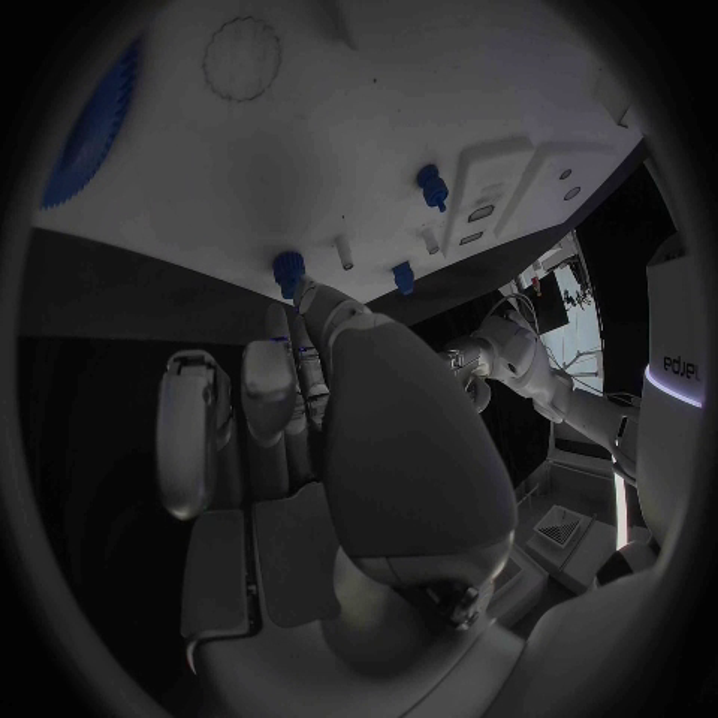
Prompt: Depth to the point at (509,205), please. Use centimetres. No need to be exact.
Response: 12 centimetres

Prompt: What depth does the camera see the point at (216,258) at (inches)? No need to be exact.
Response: 4 inches

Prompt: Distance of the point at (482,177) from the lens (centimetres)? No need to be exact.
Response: 9 centimetres

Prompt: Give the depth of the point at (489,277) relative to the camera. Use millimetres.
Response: 370 millimetres

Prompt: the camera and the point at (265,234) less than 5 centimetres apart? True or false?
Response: false

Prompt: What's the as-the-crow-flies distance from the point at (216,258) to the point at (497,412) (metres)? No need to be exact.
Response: 1.41 metres

